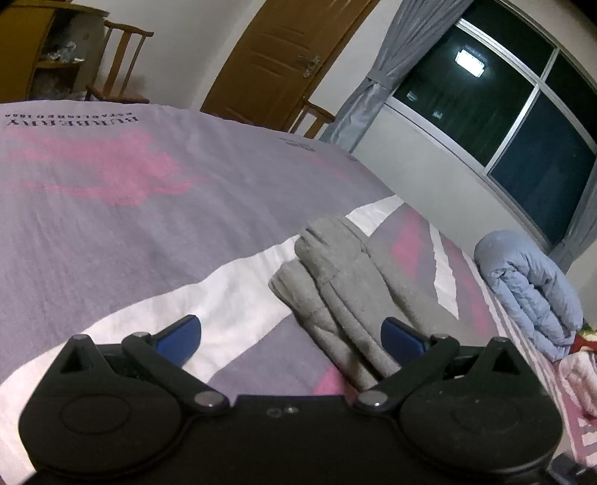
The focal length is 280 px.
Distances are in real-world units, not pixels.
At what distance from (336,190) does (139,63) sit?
1.744m

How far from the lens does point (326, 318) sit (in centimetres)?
18.6

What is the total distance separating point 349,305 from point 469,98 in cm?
191.6

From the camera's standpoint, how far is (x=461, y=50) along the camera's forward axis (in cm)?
123.8

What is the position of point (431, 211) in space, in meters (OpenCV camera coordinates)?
(0.877, -0.267, 1.594)

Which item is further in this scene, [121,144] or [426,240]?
[426,240]

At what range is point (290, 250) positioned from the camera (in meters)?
0.261

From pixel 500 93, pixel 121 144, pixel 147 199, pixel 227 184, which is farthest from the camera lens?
pixel 500 93

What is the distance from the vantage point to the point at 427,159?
5.014ft

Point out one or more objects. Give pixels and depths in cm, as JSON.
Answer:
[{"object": "bed", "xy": [111, 209], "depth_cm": 16.3}]

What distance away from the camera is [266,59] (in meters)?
1.669

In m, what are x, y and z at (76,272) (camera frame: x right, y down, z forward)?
(-0.112, 0.009, 0.113)

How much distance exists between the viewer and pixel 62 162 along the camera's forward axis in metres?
0.159

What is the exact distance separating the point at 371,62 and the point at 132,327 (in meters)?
1.917

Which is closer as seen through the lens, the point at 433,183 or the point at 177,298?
the point at 177,298

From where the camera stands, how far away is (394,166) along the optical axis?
1616mm

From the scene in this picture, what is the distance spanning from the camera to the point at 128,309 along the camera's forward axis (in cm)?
11.9

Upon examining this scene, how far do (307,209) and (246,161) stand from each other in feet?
0.380
